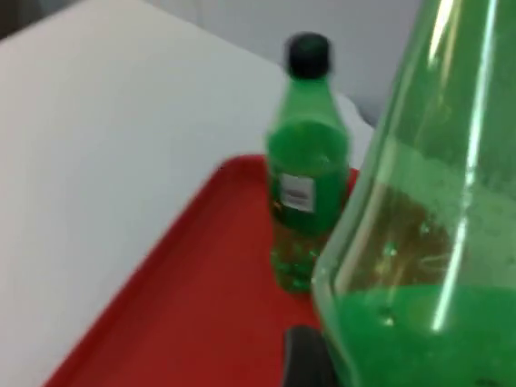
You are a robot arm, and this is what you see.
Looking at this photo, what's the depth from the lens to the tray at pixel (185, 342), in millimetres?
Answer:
about 484 mm
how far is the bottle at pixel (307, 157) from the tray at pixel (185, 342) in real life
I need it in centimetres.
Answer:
about 20.2 cm
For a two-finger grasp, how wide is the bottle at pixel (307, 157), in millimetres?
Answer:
about 58 mm
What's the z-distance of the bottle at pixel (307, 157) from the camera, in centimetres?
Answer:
about 38.8 cm
